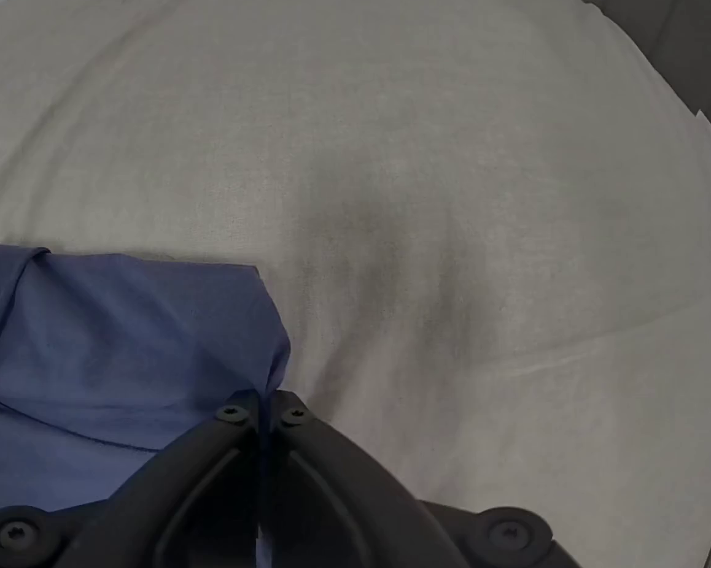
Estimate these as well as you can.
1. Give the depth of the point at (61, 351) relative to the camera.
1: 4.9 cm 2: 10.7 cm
2
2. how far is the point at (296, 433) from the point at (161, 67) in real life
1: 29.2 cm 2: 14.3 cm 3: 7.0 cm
1
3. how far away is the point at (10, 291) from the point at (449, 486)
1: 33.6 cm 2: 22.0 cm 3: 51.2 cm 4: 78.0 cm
2
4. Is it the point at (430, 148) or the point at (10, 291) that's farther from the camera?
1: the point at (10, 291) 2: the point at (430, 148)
2
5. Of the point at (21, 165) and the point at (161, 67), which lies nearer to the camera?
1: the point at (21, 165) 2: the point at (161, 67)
1
